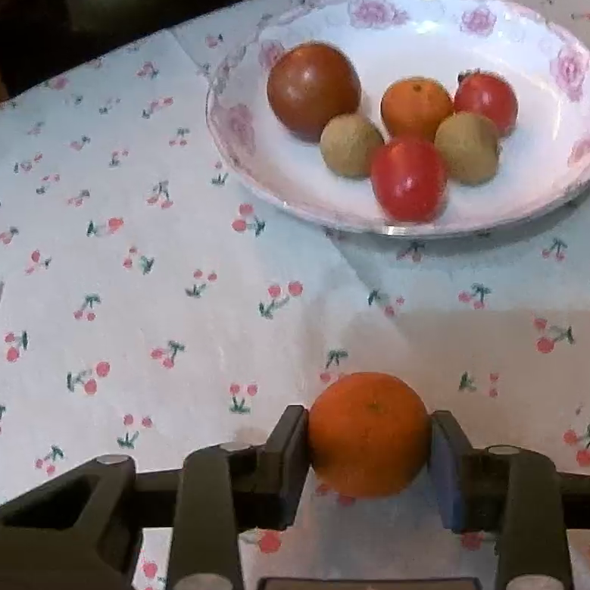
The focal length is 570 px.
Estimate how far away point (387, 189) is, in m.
0.202
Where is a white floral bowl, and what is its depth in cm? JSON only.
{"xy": [394, 32], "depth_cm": 28.8}
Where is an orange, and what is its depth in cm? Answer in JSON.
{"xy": [369, 429], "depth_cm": 14.2}
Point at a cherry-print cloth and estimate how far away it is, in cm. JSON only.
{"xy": [75, 288], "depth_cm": 21.4}
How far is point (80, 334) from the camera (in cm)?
20.1
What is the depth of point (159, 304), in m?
0.209
